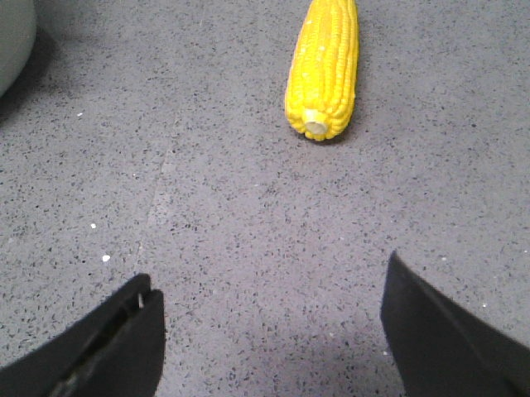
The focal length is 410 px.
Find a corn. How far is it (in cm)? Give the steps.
Location: (323, 74)
Endpoints: (290, 66), (356, 72)
Apparent size = √((356 − 290)² + (72 − 66)²) = 66 px
Real size ≈ 5.0 cm
Depth = focal length × real size ÷ apparent size = 410 × 5.0 ÷ 66 = 31.1 cm
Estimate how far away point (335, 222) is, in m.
0.28
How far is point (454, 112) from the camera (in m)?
0.33
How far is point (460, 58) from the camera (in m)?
0.36
